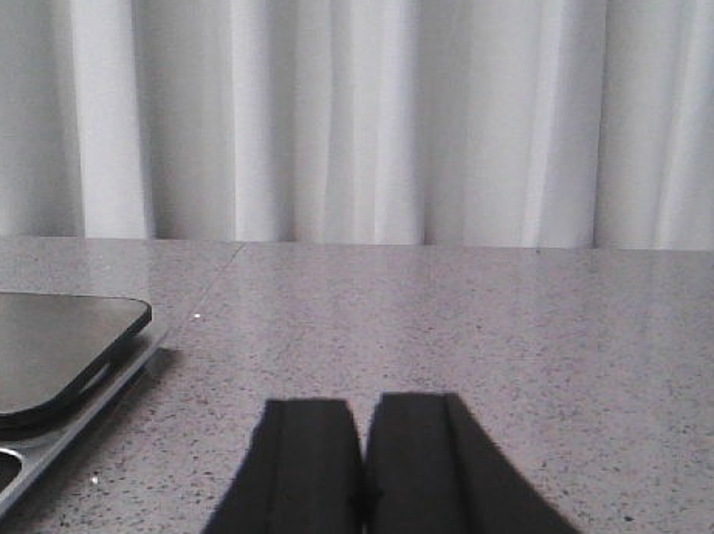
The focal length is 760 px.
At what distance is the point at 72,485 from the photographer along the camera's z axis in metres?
0.335

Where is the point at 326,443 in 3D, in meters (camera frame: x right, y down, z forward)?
(-0.004, 0.021, 0.093)

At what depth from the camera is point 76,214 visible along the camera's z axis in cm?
78.0

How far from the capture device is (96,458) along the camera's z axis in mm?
354

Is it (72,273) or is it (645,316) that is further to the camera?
(72,273)

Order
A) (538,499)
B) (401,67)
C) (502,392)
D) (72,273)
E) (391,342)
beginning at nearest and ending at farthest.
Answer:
1. (538,499)
2. (502,392)
3. (391,342)
4. (72,273)
5. (401,67)

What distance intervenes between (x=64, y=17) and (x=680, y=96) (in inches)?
22.63

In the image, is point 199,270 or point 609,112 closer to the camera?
point 199,270

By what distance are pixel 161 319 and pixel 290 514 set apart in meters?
0.465

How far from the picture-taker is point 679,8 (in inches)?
26.36

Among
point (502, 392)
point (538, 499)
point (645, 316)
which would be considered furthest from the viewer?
point (645, 316)

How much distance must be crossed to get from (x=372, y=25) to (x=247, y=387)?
0.398 m

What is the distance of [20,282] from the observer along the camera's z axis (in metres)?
0.601

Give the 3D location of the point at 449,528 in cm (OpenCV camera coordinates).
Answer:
(1.0, 2.7, 8.0)

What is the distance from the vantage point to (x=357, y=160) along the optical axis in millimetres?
739

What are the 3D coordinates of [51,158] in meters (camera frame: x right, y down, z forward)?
(-0.307, -0.109, 0.765)

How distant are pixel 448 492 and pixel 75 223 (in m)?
0.760

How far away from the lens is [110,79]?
706 mm

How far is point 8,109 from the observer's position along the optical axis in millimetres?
726

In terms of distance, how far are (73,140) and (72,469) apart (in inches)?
19.31

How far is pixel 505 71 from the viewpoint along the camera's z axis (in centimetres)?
70.3

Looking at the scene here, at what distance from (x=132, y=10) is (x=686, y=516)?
59.6cm
